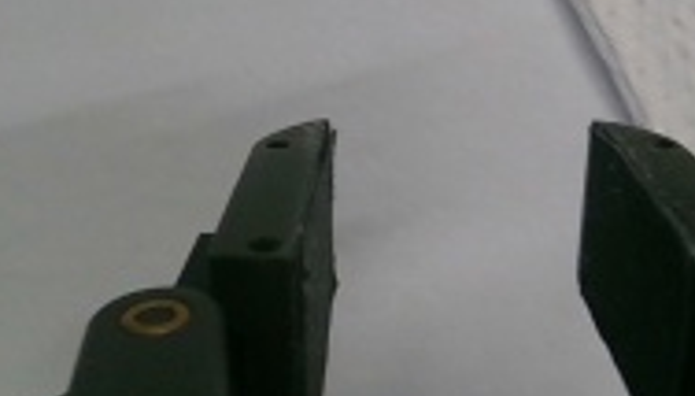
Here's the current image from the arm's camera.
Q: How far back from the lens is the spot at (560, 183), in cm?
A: 15.3 cm
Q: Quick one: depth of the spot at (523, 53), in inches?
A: 6.2 in
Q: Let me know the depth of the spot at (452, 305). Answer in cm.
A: 14.0 cm
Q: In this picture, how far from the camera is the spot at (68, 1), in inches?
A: 5.3 in
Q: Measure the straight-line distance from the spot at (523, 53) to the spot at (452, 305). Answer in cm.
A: 5.4 cm
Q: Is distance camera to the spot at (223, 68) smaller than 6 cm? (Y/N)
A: N
